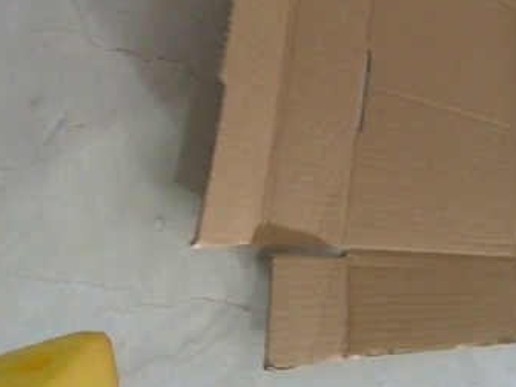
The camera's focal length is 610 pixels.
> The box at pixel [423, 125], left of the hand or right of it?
right
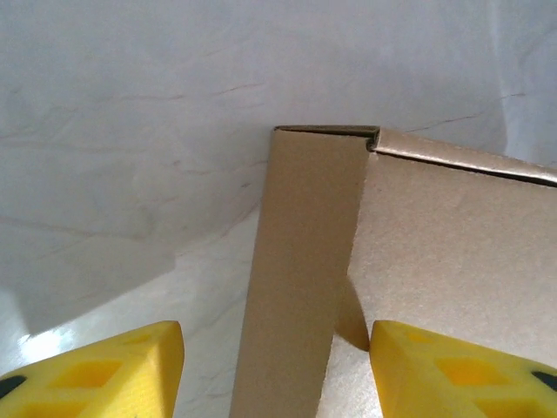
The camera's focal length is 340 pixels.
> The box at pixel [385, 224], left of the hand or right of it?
right
